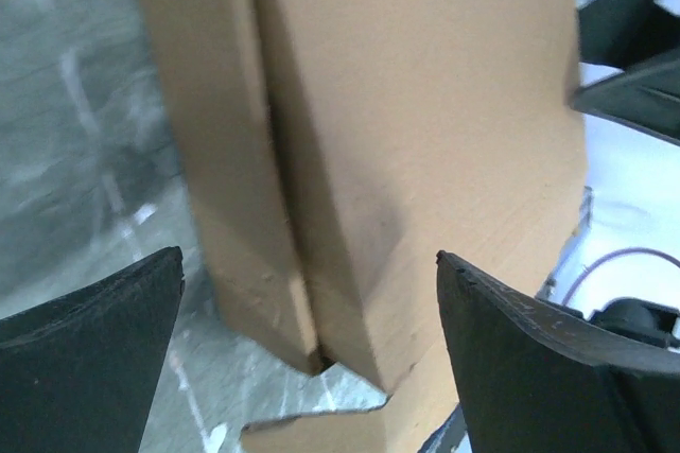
In the pointing direction, the distance still to close between the jaws and the box at (419,38) is 6.9 cm.
In the left-right direction, the box at (419,38) is displaced from the claw by 3.9 cm to the right.
